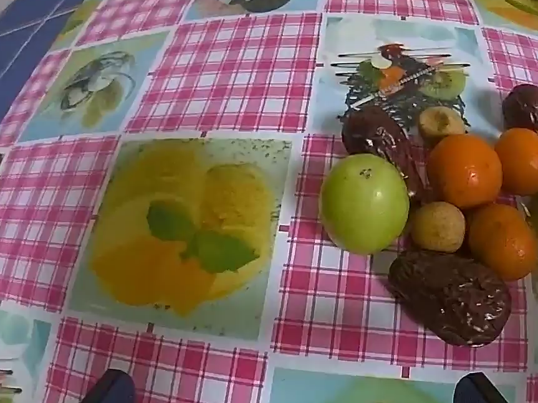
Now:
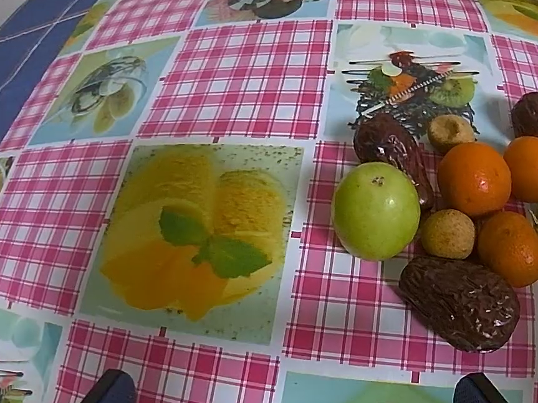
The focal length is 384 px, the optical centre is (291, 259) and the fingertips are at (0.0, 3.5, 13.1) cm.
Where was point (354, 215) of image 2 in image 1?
[342, 207]
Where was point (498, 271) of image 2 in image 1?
[489, 264]
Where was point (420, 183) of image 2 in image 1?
[409, 175]
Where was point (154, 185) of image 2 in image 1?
[142, 181]
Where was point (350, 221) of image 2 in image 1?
[337, 214]
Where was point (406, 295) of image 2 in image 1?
[396, 289]
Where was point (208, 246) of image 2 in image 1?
[196, 241]
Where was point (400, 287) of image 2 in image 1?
[390, 281]
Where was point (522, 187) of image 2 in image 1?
[513, 180]
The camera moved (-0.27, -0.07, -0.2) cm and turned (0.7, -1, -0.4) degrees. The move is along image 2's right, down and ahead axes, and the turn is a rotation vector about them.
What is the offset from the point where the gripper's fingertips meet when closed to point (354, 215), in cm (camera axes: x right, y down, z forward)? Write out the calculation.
In image 1: (342, 207)
Lens distortion: small
Corrected for the turn = (342, 207) rotated by (-0.7, 1, 0.4) degrees = (349, 212)
Disparity in x = 349 - 354 = -5 px, too small to triangulate
Depth by eye ≈ 15.2 cm
Right of the camera = (x - centre x) · depth / focal length = (354 - 291) · 15.2 / 384 = 2.5 cm
Down from the camera = (y - centre y) · depth / focal length = (215 - 259) · 15.2 / 384 = -1.7 cm
Offset = (right, down, depth) - fingertips = (2.5, -1.7, 15.2) - (0.0, 3.5, 13.1) = (2.5, -5.2, 2.1) cm
Between the fingers? no
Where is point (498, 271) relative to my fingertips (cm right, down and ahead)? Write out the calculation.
In image 1: (489, 264)
Lens distortion: too large to triangulate
Depth by eye ≈ 15.3 cm
Right of the camera ≈ 9.2 cm
Down from the camera ≈ 0.5 cm
Offset = (right, down, depth) - fingertips = (9.2, 0.5, 15.3) - (0.0, 3.5, 13.1) = (9.2, -3.0, 2.2) cm
Between the fingers? no
